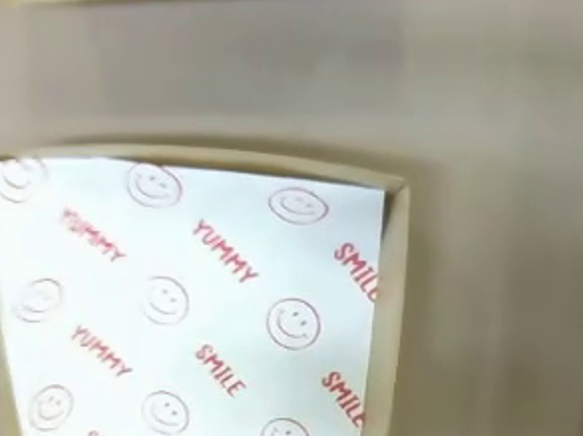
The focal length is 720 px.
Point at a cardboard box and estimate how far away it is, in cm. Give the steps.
Location: (190, 333)
Opposite edges: (4, 356), (393, 386)
Apparent size = √((393 - 4)² + (386 - 356)²) = 390 px
Actual size ≈ 13.1 cm
Distance = focal length × actual size / apparent size = 720 × 13.1 / 390 = 24.2 cm
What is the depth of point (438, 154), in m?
0.211
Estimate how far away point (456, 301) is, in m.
0.222
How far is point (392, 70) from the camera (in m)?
0.206
